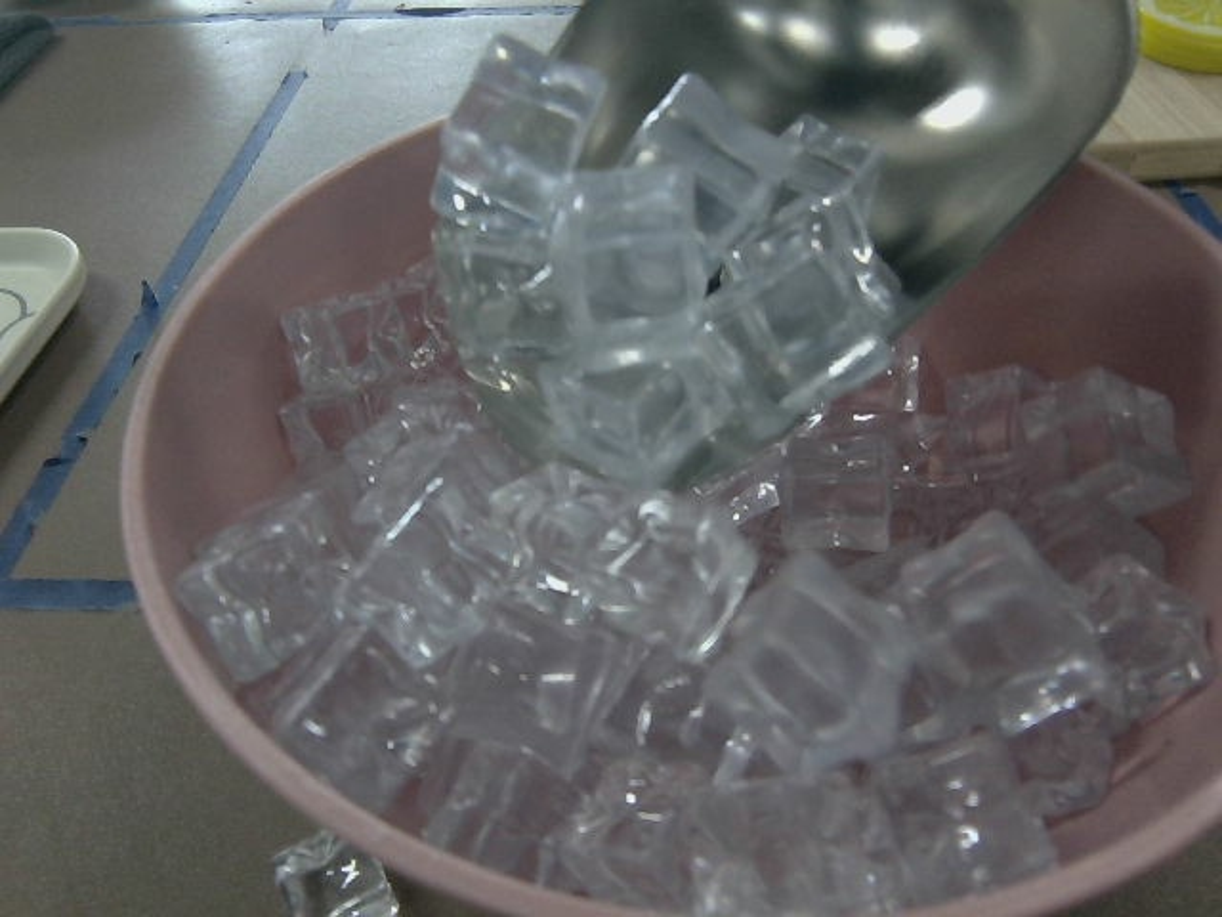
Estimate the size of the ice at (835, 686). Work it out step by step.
Actual size: about 2.9 cm
Endpoints: (737, 617), (896, 730)
Apparent size = sqrt((896 - 737)^2 + (730 - 617)^2) = 195 px
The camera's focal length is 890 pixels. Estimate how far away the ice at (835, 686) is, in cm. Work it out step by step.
Distance from the camera = focal length * actual size / apparent size = 890 * 2.9 / 195 = 13.2 cm
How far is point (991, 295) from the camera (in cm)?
21.2
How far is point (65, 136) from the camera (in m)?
0.426
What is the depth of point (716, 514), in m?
0.171
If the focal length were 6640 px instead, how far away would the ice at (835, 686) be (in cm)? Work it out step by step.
Distance from the camera = focal length * actual size / apparent size = 6640 * 2.9 / 195 = 98.7 cm
